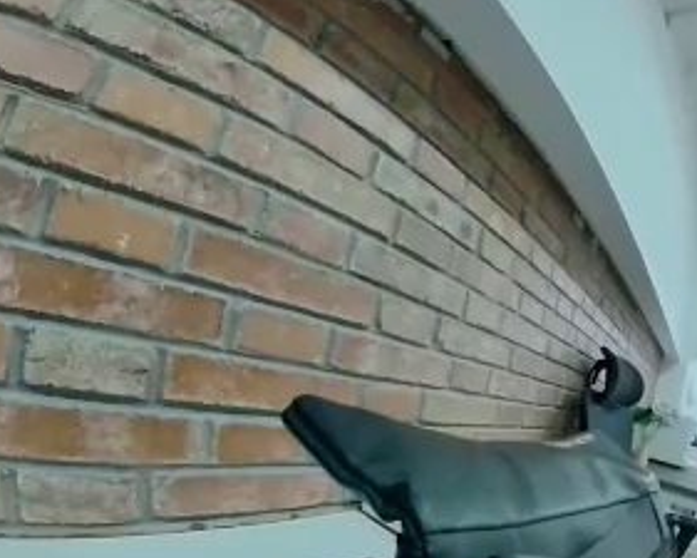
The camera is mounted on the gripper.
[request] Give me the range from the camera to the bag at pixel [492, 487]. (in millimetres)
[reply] Approximately 100 millimetres.
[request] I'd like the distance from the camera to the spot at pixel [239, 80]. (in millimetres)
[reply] Maybe 388 millimetres.
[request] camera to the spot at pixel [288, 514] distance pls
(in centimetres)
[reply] Depth: 39.9 centimetres.
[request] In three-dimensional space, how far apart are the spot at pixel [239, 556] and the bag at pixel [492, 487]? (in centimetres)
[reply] Somewhere around 34.3 centimetres.
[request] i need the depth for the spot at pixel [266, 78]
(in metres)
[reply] 0.405 metres from the camera.
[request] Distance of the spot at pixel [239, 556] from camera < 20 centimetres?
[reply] No
